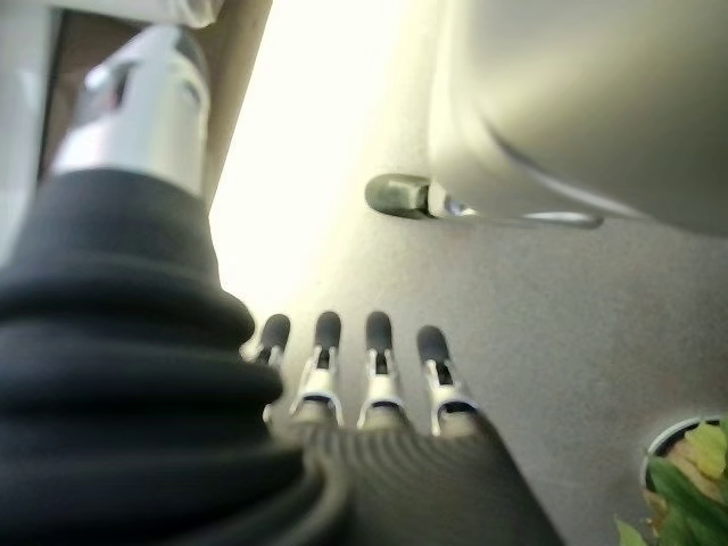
The camera is separated from pixel [34, 138] by 42.6 centimetres.
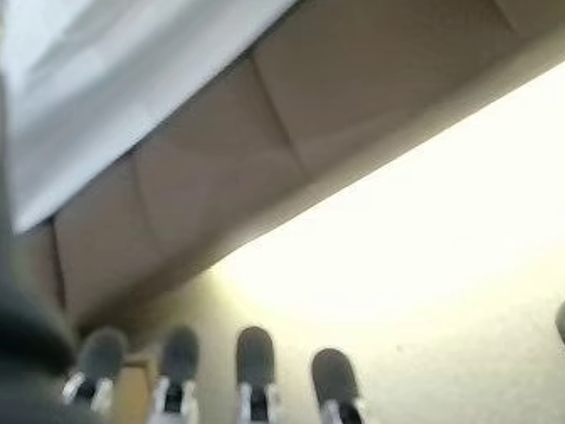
The camera is separated from pixel [118, 179] by 66.7 centimetres.
